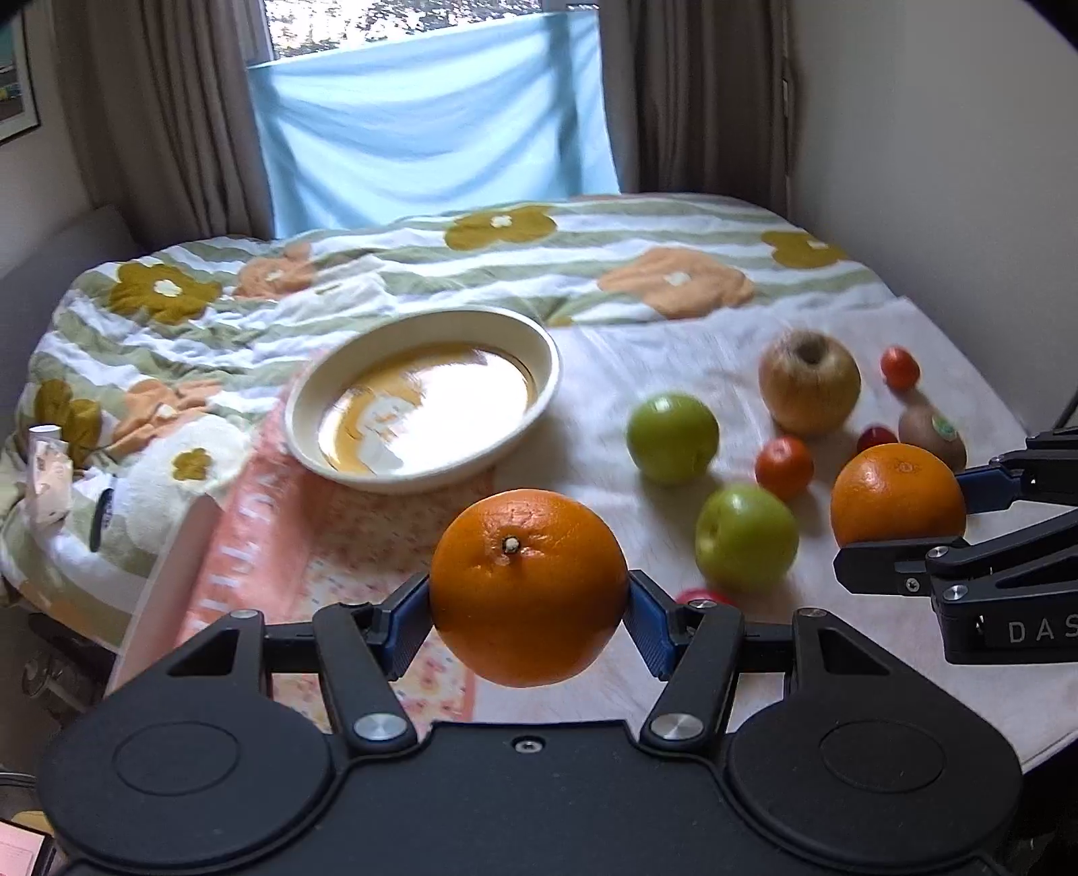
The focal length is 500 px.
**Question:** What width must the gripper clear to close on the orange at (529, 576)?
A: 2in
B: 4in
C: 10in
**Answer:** A: 2in

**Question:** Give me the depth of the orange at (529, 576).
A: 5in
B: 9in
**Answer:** A: 5in

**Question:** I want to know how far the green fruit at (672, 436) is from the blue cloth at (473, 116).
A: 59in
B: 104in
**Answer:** A: 59in

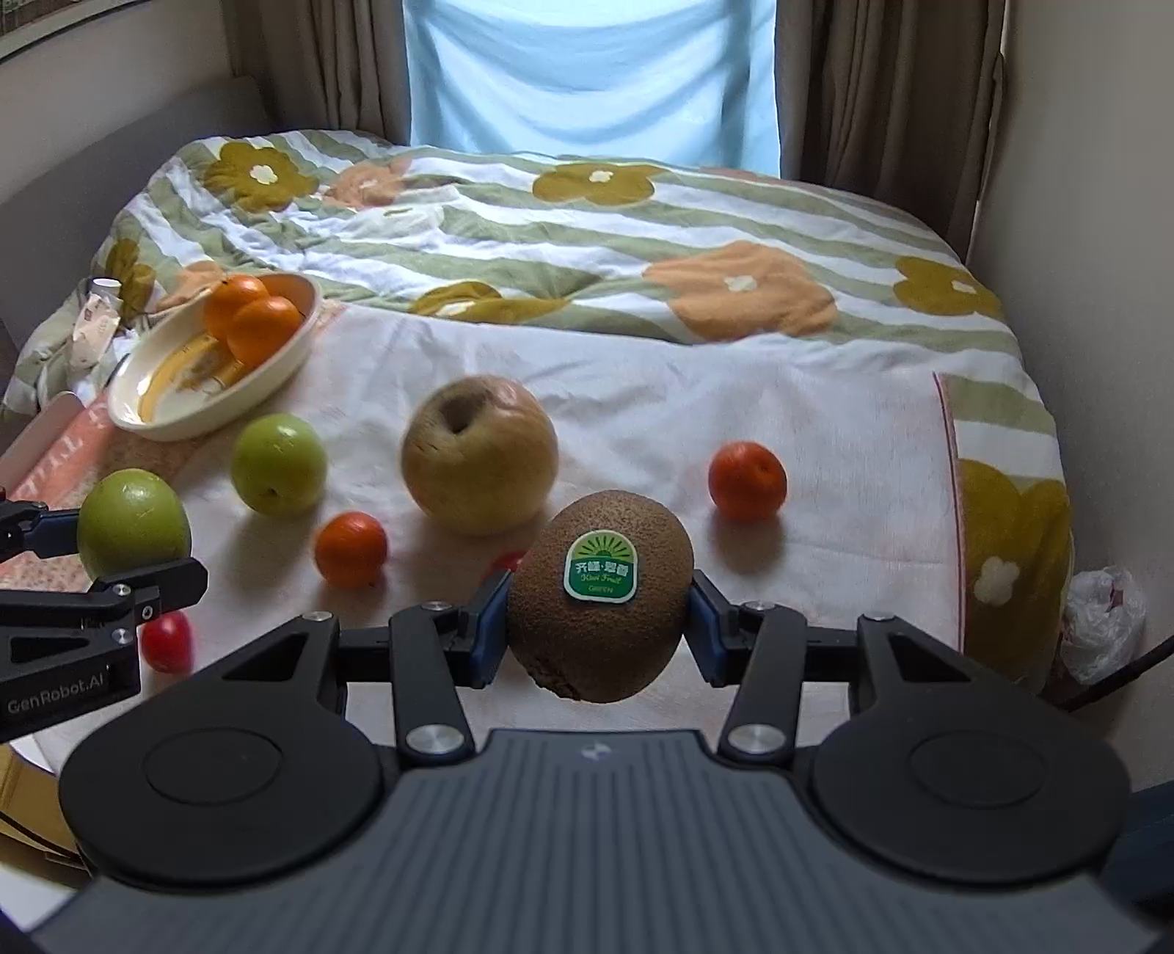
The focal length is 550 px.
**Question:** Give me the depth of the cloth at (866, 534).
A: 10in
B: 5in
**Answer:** A: 10in

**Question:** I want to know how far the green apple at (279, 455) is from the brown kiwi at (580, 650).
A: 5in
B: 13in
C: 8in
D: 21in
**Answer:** C: 8in

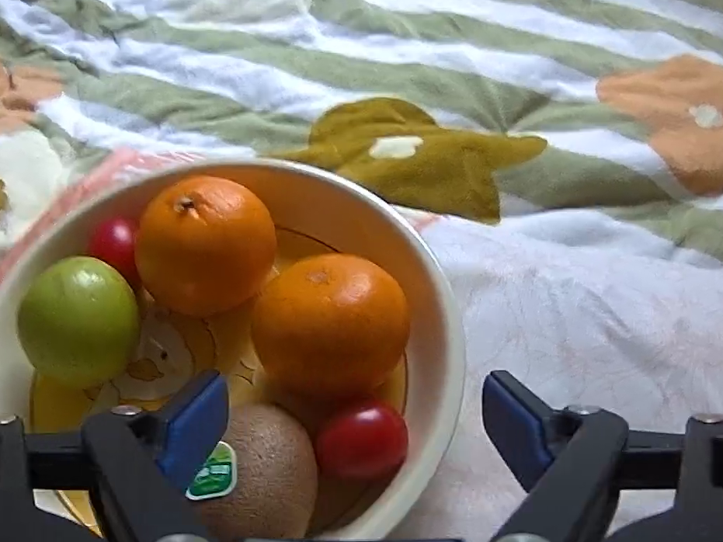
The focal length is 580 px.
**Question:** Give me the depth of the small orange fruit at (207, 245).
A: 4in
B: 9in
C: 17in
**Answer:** B: 9in

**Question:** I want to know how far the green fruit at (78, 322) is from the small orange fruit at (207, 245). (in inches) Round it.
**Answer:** 2in

